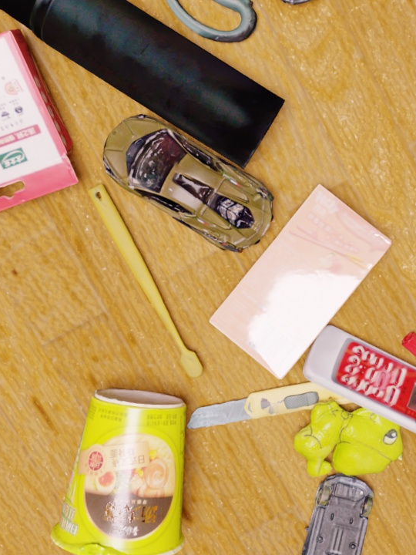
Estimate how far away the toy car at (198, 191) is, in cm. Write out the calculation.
Endpoints: (109, 133), (266, 231)
Actual size ≈ 15.9 cm
Apparent size = √((266 − 109)² + (231 − 133)²) = 185 px
Focal length ≈ 710 px
Depth = focal length × actual size / apparent size = 710 × 15.9 / 185 = 61.0 cm
